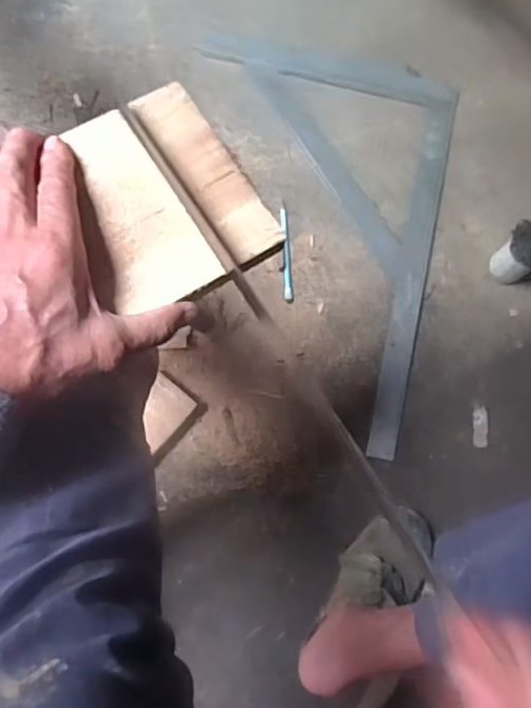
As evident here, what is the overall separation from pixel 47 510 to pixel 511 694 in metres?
0.249

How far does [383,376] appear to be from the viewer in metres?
0.862

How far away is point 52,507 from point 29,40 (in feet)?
2.910

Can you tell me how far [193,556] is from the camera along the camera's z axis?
783 mm

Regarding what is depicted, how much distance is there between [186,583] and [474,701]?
0.547m

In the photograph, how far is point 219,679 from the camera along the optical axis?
746mm

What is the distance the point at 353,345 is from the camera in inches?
34.33

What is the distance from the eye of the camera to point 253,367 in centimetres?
85.6

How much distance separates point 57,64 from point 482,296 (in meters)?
0.743

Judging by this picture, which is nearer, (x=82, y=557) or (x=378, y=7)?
(x=82, y=557)

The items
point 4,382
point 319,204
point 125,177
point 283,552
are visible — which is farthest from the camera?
point 319,204

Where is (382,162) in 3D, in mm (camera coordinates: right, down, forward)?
(184, -299, 947)

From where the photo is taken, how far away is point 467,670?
28.7 cm

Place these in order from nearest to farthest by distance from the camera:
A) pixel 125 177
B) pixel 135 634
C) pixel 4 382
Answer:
pixel 135 634 < pixel 4 382 < pixel 125 177

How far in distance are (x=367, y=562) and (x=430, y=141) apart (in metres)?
0.654

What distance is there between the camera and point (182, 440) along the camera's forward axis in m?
0.817

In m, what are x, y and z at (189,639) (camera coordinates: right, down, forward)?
(-0.100, 0.374, 0.749)

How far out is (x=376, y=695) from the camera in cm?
69.4

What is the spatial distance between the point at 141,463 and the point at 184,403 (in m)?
0.405

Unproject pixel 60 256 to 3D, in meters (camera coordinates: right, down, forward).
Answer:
(-0.109, -0.051, 0.319)

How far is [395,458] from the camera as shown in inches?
32.72

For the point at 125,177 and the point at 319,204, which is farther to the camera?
the point at 319,204

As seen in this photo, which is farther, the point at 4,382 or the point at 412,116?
the point at 412,116
